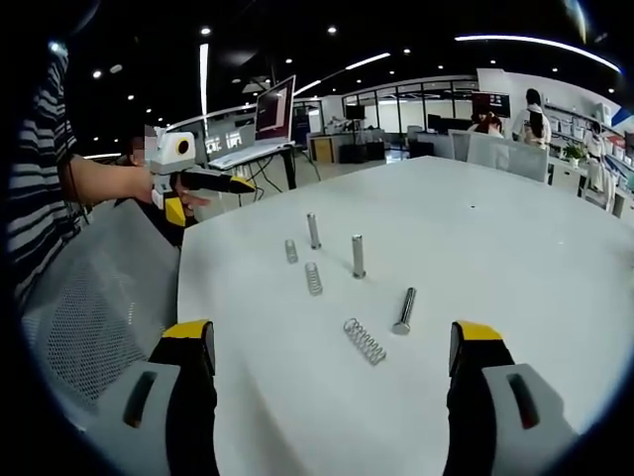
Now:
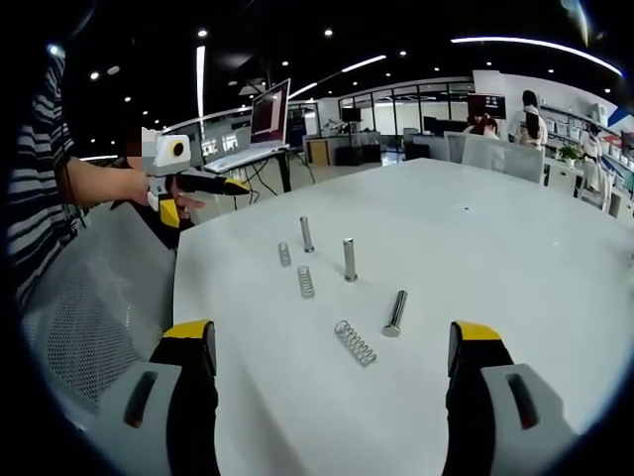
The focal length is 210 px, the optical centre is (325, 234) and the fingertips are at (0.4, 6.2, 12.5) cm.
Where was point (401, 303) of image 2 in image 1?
[410, 301]
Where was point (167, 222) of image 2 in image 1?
[173, 220]
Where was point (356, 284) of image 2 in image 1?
[364, 281]
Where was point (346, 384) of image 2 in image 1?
[355, 383]
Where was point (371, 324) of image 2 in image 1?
[381, 322]
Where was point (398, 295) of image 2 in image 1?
[407, 292]
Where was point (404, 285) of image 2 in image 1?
[412, 282]
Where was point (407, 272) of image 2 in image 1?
[415, 269]
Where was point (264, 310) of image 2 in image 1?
[271, 308]
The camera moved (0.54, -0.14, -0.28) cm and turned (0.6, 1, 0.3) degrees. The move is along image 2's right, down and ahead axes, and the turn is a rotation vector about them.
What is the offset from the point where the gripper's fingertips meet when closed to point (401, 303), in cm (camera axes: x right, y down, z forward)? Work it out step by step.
In image 1: (410, 301)
Lens distortion: small
Corrected for the turn = (410, 301) rotated by (-0.6, -1, -0.3) degrees = (406, 303)
Shift in x = 406 - 401 = 5 px, too small to triangulate
Estimated depth ≈ 21.0 cm
Right of the camera ≈ 8.3 cm
Down from the camera ≈ 7.5 cm
Offset = (right, down, depth) - fingertips = (8.3, 7.5, 21.0) - (0.4, 6.2, 12.5) = (7.9, 1.3, 8.5) cm
Is that point where the fingertips would close? no
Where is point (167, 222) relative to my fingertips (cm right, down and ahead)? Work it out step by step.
In image 1: (173, 220)
Lens distortion: too large to triangulate
Estimated depth ≈ 22.7 cm
Right of the camera ≈ -21.4 cm
Down from the camera ≈ -1.7 cm
Offset = (right, down, depth) - fingertips = (-21.4, -1.7, 22.7) - (0.4, 6.2, 12.5) = (-21.8, -7.9, 10.2) cm
Is that point where the fingertips would close? no
